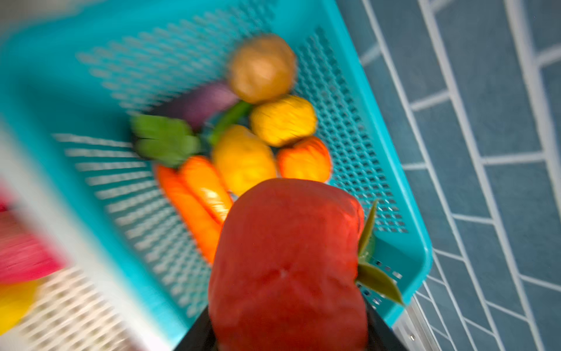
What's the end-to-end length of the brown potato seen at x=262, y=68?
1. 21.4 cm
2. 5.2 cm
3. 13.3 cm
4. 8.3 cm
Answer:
4
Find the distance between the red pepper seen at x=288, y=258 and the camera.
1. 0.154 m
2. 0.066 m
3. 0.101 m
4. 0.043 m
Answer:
2
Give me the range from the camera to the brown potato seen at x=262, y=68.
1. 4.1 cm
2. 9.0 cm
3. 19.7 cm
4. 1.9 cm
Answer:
3
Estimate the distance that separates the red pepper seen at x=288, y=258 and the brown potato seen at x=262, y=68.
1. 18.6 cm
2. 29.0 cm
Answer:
1
